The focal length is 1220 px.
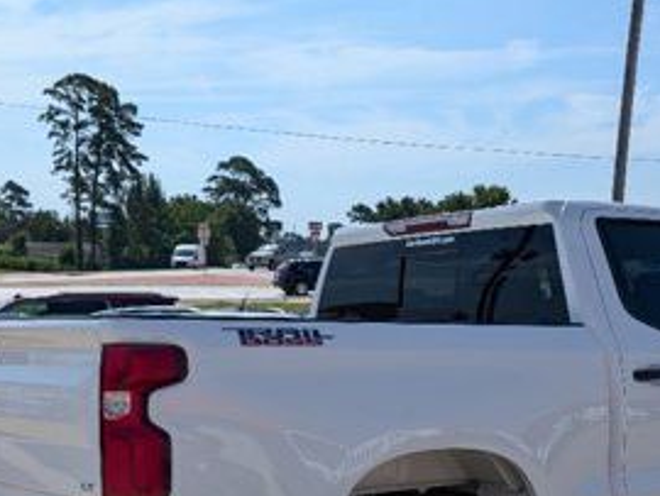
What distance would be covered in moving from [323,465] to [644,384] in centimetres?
159

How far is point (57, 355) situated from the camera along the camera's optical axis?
3.75 metres

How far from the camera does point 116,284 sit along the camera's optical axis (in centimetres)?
4727

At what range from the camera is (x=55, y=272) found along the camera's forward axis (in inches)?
2972

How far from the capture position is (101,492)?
350 cm

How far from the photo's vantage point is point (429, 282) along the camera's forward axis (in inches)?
215

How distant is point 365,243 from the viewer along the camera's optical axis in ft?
19.5

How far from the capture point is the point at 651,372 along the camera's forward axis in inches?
186

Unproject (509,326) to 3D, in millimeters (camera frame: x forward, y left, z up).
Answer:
(4462, -663, -288)

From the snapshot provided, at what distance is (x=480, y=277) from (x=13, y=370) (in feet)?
6.79

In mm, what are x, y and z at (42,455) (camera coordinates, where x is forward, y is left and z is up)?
(3798, 886, -644)

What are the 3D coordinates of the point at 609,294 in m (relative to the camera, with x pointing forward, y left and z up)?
(4.84, -1.12, -0.18)

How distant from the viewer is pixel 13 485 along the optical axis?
3.97 meters

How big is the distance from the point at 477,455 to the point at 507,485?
0.22 m

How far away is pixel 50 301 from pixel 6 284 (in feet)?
127

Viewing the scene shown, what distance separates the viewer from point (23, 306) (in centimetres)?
1564

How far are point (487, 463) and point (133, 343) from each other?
58.4 inches

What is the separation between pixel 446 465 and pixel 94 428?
1.35 meters
